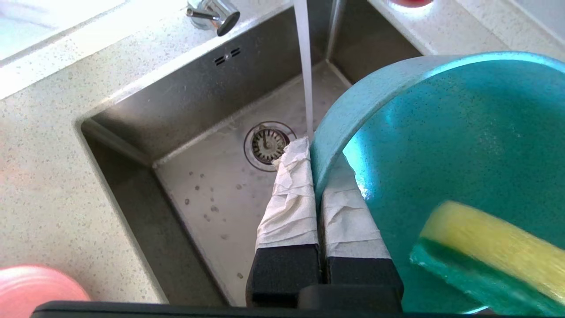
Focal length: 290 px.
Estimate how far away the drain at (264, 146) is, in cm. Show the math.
Physical size ≈ 11.5 cm
Opposite edges: (251, 165), (281, 122)
Size in pixels = √((281 - 251)² + (165 - 122)²) = 52 px
Depth = focal length × physical size / size in pixels = 290 × 11.5 / 52 = 64.1 cm
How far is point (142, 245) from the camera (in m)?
0.362
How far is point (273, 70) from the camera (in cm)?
59.4
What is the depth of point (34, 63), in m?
0.403
